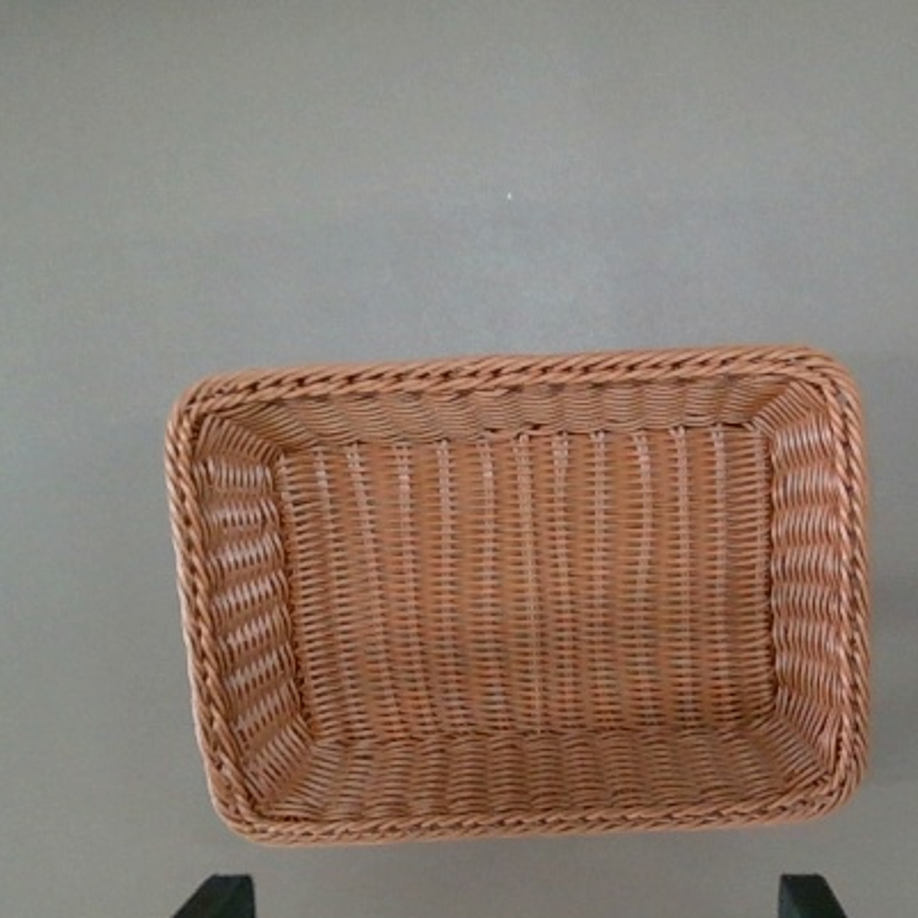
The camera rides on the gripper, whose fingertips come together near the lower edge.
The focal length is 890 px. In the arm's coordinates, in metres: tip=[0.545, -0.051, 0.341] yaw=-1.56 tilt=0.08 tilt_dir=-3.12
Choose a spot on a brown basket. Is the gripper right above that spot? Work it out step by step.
Brown basket: at (525, 594)
Where the gripper would land: (556, 570)
Offset right in the picture ≈ -0.017 m
Offset up in the picture ≈ -0.013 m
Picture right, in the arm's axes = (cos(yaw), sin(yaw)) = (cos(-1.56), sin(-1.56)) = (0.011, -1.000)
Picture up, in the arm's axes = (-sin(yaw), cos(yaw)) = (1.000, 0.011)
Move = offset right × picture right + offset up × picture up = -0.017 × (0.011, -1.000) + (-0.013) × (1.000, 0.011) = (-0.013, 0.017) m
New position = tip + move = (0.545, -0.051) + (-0.013, 0.017) = (0.532, -0.034) m
Distance to move = √((-0.013)² + 0.017²) = 0.021 m
Lined up (within 0.02 m)? 0.021 ≥ 0.02, so no
